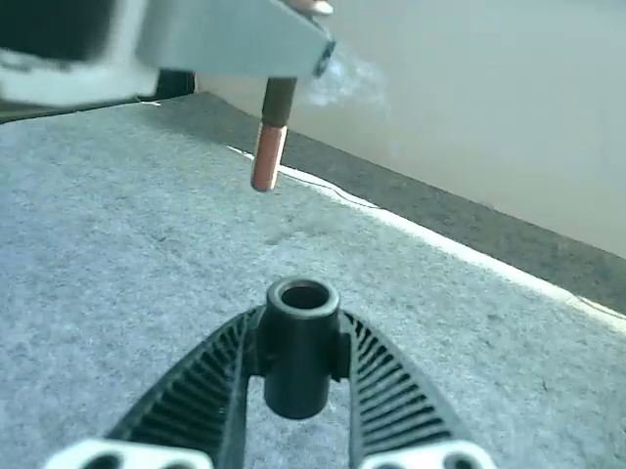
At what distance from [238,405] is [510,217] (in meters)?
0.441

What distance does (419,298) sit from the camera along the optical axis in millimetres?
342

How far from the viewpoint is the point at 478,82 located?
0.452m

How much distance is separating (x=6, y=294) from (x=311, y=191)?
0.285 m

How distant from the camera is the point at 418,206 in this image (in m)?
0.473

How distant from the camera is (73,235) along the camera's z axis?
0.373 metres

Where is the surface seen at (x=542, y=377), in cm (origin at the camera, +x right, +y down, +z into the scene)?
(14.0, 9.1, 28.4)

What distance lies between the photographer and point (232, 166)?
0.519 m

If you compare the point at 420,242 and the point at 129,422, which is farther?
the point at 420,242

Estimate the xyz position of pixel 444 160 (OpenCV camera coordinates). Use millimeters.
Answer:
(138, -86, 508)

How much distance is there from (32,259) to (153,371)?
160 mm

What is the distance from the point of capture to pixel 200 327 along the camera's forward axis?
0.969 ft

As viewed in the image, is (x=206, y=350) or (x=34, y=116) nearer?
(x=206, y=350)

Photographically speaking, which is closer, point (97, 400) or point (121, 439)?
point (121, 439)

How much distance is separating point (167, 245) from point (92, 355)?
0.397 ft

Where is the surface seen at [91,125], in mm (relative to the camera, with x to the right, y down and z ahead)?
(-309, -146, 587)

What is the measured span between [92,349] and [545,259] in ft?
1.226

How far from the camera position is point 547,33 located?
0.396 meters

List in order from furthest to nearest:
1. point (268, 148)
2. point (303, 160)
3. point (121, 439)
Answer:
point (303, 160), point (268, 148), point (121, 439)

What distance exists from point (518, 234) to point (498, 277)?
91 millimetres

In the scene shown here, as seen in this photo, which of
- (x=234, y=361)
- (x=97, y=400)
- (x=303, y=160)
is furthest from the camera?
(x=303, y=160)

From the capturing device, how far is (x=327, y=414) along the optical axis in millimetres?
248

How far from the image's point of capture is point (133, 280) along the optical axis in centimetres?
33.1
